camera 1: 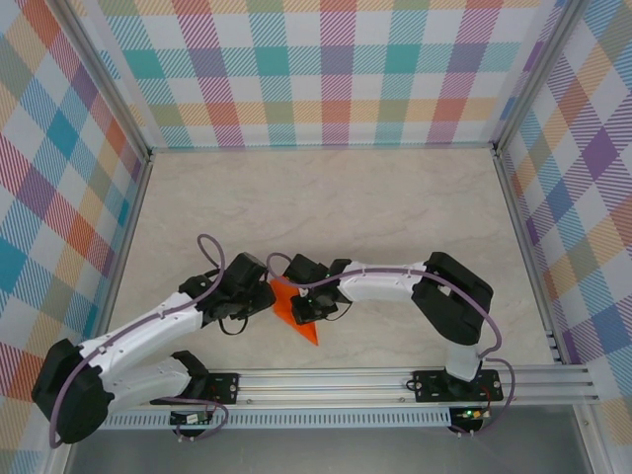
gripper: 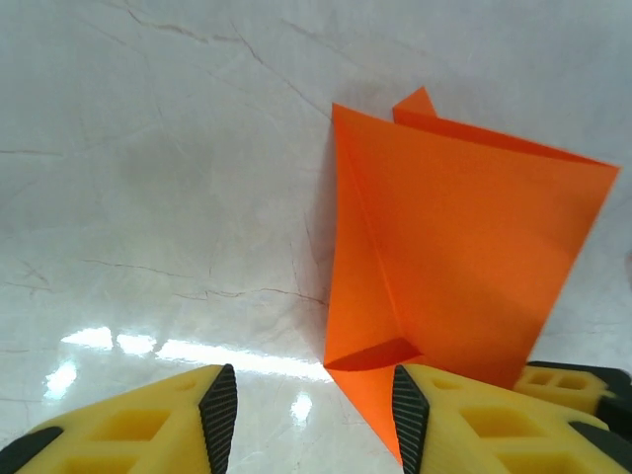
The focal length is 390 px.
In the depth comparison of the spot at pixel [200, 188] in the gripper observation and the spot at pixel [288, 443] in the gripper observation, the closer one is the spot at pixel [200, 188] in the gripper observation.
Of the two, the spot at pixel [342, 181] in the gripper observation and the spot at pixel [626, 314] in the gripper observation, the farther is the spot at pixel [626, 314] in the gripper observation.
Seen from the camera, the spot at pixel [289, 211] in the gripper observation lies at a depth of 0.151 m.
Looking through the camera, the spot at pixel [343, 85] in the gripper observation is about 0.150 m away.
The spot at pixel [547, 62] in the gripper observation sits 0.181 m from the camera.
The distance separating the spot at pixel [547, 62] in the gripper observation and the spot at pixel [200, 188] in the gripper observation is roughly 0.170 m.
